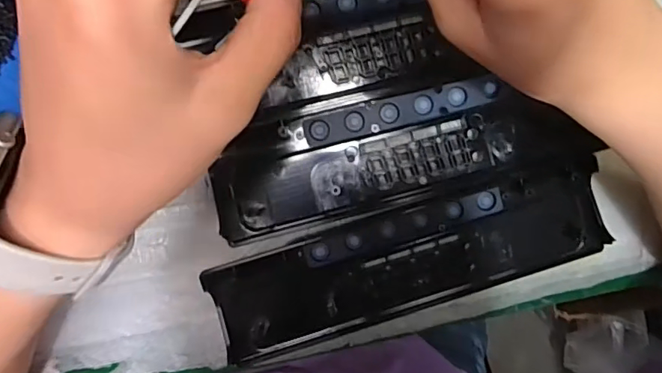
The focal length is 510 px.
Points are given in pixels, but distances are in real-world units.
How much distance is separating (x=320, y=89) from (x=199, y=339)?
0.17 metres

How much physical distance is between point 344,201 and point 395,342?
0.19m

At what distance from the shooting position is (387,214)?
12.36 inches

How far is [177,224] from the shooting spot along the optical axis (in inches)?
12.27

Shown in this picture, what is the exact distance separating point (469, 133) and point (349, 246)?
0.10m

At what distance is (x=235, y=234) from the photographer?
30.7 cm

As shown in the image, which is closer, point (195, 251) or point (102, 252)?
point (102, 252)

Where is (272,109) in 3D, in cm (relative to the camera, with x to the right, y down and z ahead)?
(-3.4, -4.6, 30.5)

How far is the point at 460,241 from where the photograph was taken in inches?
12.60

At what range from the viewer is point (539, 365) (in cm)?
118.2

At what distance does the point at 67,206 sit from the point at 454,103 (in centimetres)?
22.1

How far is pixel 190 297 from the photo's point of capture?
318mm

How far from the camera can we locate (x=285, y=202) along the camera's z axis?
1.026 ft

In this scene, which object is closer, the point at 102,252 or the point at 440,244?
the point at 102,252

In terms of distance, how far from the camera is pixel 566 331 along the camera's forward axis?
1128 millimetres

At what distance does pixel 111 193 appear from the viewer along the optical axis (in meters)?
0.16

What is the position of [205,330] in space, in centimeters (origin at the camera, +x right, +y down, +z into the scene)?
(-7.7, 8.9, 32.1)

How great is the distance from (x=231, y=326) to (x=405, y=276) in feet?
0.36

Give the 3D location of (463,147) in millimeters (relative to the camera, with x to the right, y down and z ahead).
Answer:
(84, -25, 313)

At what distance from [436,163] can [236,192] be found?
0.405 feet
